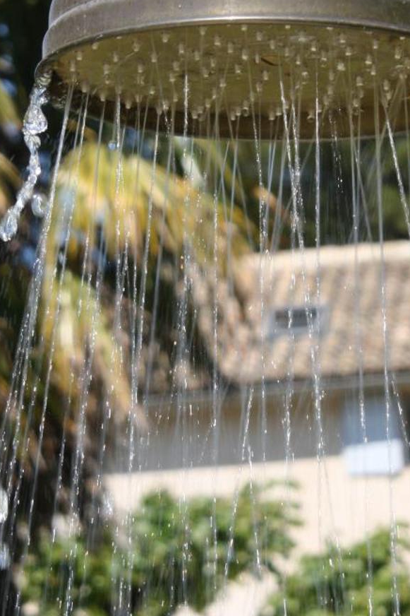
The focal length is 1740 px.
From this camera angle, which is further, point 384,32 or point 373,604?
point 373,604

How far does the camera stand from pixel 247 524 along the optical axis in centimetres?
717

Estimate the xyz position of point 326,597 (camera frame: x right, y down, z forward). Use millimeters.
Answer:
(487, 1162, 6976)

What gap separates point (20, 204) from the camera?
10.00 feet

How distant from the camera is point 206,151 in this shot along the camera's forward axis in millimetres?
6114

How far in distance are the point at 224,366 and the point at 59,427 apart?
1.08m

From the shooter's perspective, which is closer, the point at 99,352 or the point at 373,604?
the point at 99,352

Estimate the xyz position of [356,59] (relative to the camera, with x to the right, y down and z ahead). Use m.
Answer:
(0.18, -0.29, 2.06)

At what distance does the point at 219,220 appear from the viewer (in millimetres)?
5995

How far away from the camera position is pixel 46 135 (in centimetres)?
597

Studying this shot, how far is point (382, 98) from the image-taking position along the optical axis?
2206 mm

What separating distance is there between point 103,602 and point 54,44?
546cm

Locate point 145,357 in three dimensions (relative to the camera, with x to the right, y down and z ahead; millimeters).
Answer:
(-212, 176, 6144)

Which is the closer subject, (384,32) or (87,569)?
(384,32)

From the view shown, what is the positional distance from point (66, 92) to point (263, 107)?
10.6 inches

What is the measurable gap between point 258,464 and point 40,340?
3.36 m

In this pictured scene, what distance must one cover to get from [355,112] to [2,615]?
441 cm

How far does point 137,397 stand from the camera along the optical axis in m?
6.23

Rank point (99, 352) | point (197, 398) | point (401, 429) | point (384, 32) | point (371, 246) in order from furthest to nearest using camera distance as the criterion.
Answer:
point (371, 246)
point (401, 429)
point (197, 398)
point (99, 352)
point (384, 32)

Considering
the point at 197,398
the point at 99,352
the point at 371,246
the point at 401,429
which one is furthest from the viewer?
the point at 371,246

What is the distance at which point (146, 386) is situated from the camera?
18.9ft

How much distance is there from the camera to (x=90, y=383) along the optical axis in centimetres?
590

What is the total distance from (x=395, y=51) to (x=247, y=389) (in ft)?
17.3
